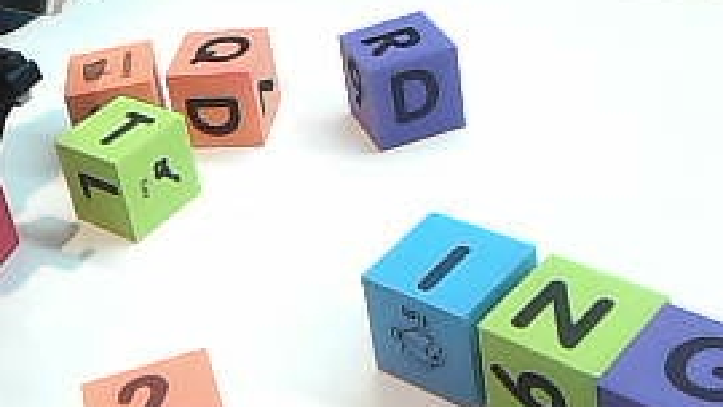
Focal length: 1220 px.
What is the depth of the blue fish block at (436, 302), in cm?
49.4
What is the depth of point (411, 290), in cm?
47.5
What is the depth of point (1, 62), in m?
0.56
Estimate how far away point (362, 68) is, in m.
0.64
